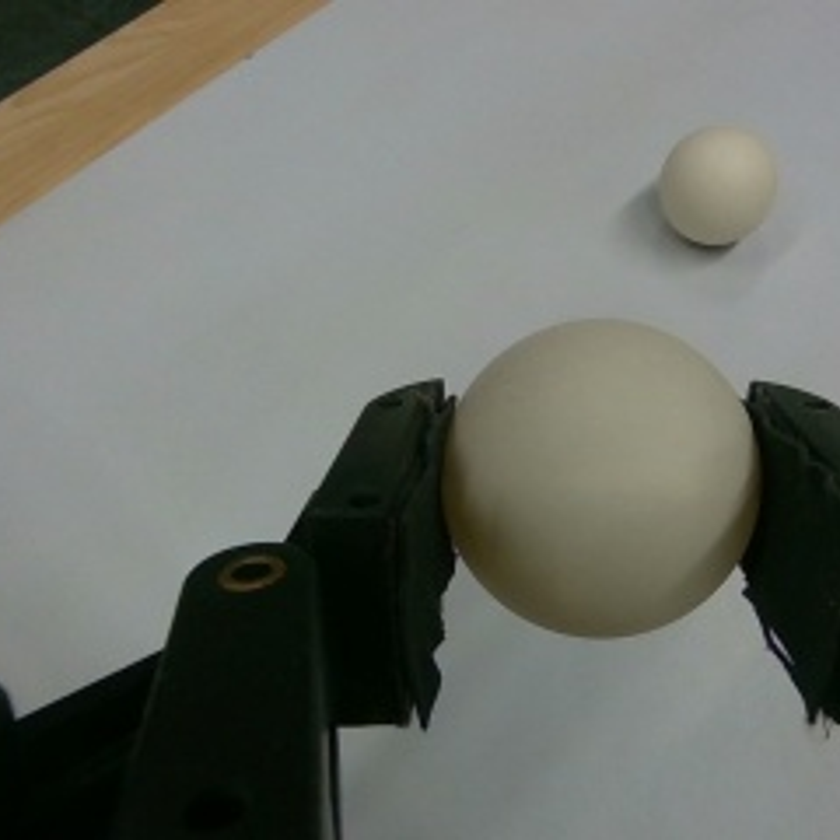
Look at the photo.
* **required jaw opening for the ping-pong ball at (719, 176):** 38 mm.
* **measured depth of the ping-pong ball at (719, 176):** 249 mm.
